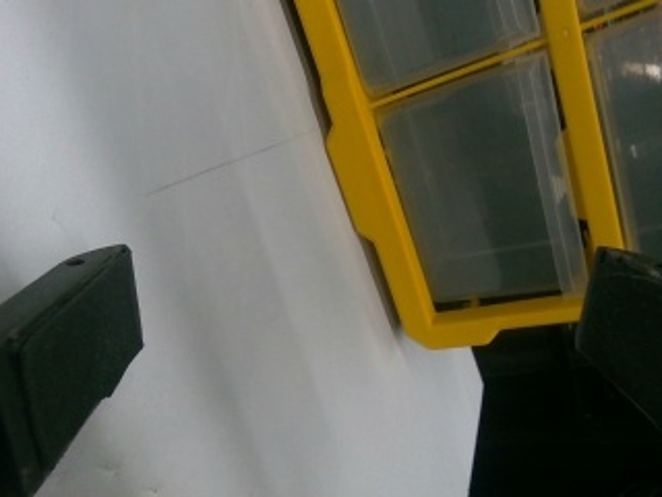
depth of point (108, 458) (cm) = 10.0
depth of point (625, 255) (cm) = 8.5
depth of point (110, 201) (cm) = 11.4
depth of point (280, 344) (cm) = 16.5
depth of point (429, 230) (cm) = 24.0
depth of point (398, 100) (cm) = 22.0
